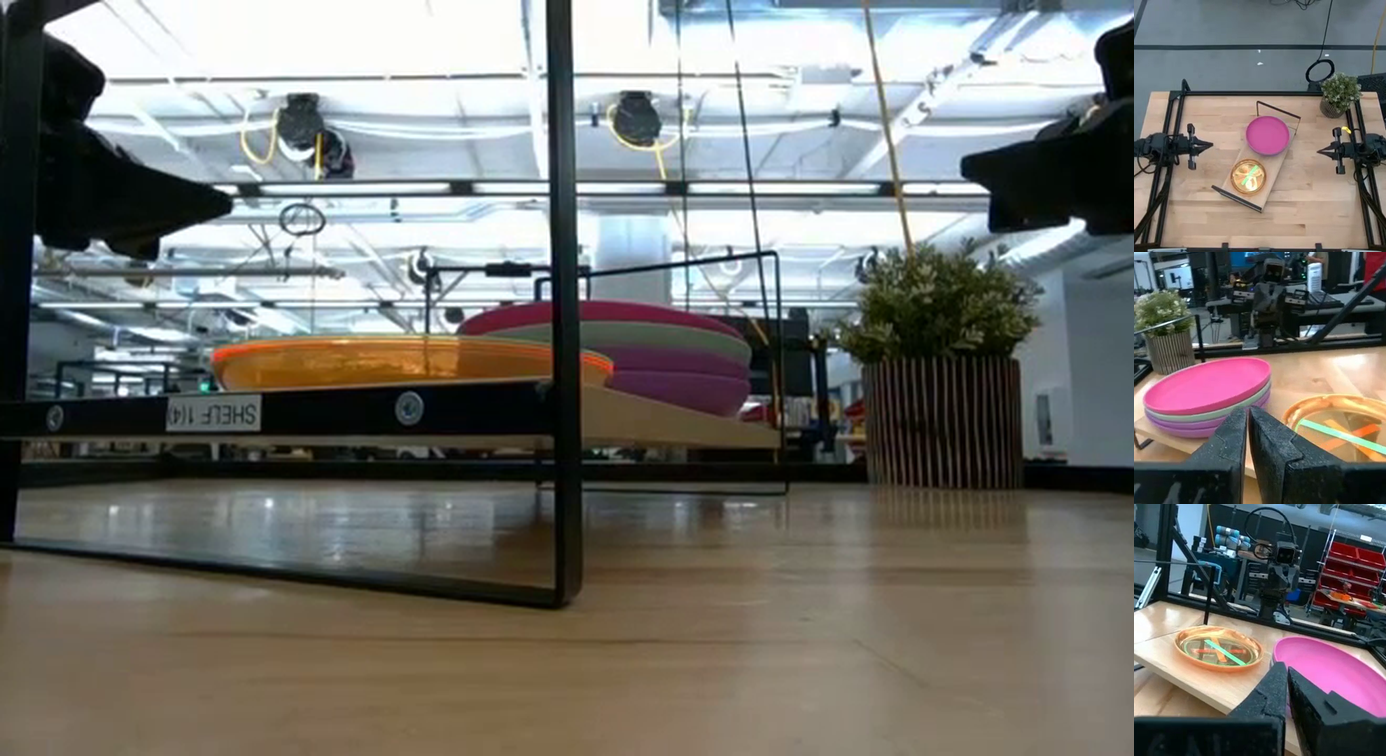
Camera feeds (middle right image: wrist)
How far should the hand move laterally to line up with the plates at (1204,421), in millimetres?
37 millimetres to the left, more or less.
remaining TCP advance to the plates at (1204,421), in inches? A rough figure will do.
It's 5 inches.
